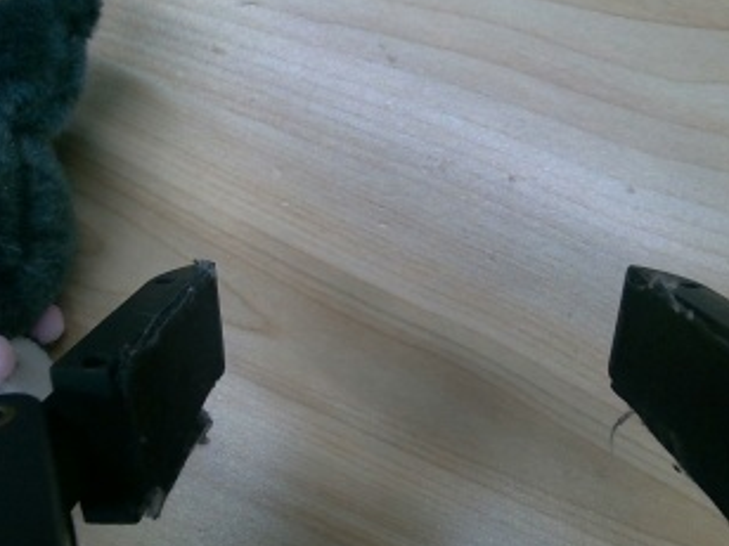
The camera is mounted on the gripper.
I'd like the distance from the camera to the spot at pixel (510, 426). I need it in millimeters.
133 mm
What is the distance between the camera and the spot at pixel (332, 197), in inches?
5.4 in
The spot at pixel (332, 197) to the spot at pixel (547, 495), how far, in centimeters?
9.6 cm
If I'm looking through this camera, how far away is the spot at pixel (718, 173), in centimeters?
13.9 cm
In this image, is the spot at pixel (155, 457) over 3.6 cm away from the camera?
yes
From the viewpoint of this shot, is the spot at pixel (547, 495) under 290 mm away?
yes
